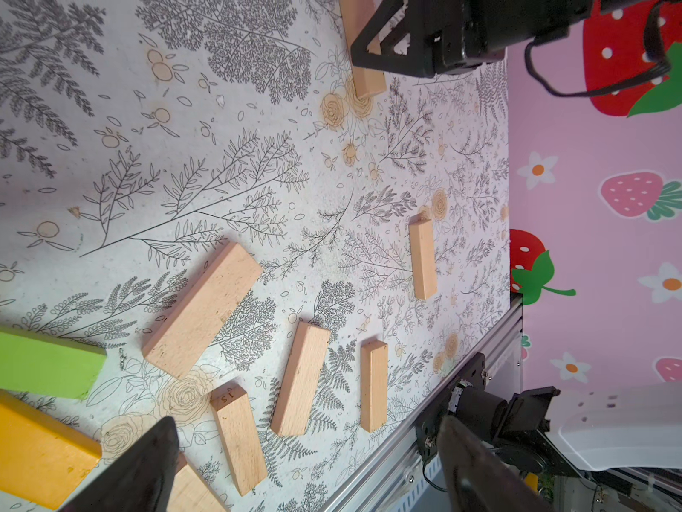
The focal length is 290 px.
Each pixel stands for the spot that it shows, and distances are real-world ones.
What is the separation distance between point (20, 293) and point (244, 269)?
0.384 feet

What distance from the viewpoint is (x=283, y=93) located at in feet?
0.73

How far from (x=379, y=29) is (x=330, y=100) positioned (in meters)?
0.07

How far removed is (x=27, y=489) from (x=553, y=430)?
0.47 metres

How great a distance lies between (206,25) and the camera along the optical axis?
7.14 inches

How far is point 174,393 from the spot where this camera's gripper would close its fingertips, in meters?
0.14

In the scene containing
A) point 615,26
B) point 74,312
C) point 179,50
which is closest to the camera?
point 74,312

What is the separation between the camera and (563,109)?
0.52 m

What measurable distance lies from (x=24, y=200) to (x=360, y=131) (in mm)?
251

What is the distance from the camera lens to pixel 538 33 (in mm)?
165

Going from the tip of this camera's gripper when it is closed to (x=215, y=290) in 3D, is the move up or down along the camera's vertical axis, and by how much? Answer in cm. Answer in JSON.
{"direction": "up", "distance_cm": 3.2}

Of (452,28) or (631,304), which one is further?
(631,304)

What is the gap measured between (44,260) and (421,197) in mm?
350

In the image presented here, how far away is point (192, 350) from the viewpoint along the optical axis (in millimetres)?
176

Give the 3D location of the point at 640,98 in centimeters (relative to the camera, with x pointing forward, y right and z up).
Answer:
(46.6, 42.3, 21.0)

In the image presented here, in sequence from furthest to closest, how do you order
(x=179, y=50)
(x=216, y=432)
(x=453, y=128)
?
1. (x=453, y=128)
2. (x=216, y=432)
3. (x=179, y=50)

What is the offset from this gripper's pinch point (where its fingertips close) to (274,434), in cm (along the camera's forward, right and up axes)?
(14.7, -4.9, -9.3)

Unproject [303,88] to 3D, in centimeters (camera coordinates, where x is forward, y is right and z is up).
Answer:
(23.6, -3.3, 12.8)

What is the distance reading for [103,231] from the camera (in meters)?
0.15

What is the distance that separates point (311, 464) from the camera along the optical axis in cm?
27.3

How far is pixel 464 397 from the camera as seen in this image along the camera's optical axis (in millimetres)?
440

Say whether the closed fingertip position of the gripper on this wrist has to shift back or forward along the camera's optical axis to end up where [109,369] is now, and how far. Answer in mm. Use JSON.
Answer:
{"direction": "forward", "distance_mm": 62}

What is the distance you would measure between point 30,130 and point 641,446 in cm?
52.8

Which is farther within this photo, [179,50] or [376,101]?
[376,101]

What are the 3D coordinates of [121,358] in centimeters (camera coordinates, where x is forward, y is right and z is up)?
(15.9, -13.4, -5.9)

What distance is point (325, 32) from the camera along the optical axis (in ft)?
0.81

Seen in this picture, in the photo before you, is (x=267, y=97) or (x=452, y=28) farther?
(x=267, y=97)
